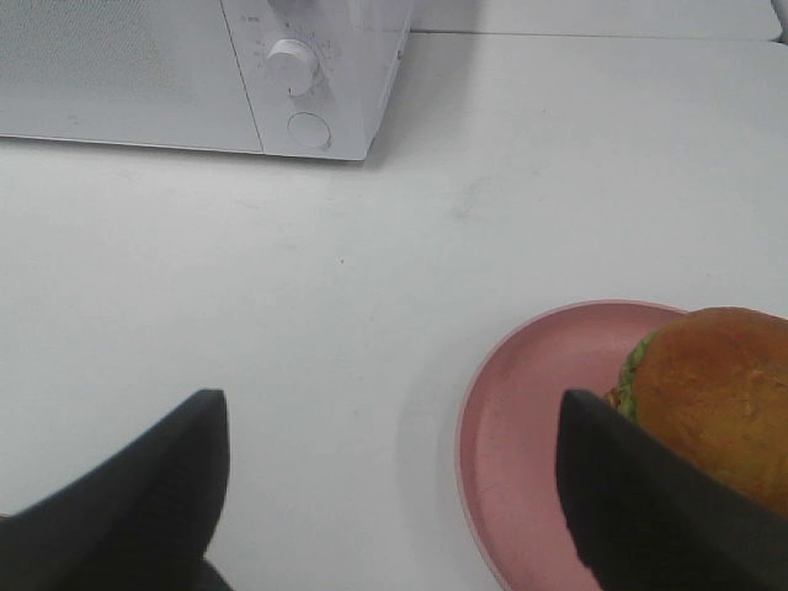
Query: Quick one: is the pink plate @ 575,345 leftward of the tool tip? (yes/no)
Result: No.
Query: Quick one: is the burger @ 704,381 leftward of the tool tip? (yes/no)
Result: No.
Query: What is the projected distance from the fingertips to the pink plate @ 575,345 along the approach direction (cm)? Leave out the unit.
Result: 24.0
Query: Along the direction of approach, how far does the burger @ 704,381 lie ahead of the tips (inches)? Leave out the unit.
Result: 5.3
